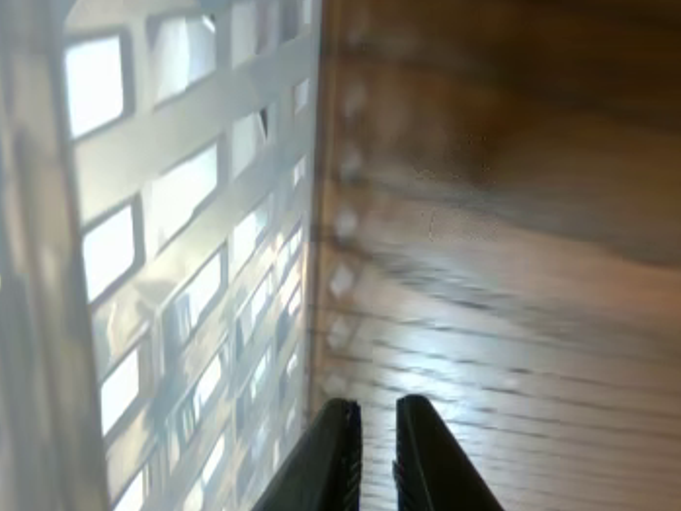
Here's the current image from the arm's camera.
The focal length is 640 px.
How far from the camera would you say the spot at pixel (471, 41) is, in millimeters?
I'd say 109 mm.
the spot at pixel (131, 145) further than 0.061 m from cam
yes
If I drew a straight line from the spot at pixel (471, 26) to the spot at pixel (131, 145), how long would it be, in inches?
About 3.2 in, straight-line.
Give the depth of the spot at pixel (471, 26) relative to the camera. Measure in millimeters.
Estimated at 107 mm.
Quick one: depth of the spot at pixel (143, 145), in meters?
Maybe 0.145 m.
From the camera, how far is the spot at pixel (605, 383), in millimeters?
Looks like 132 mm.
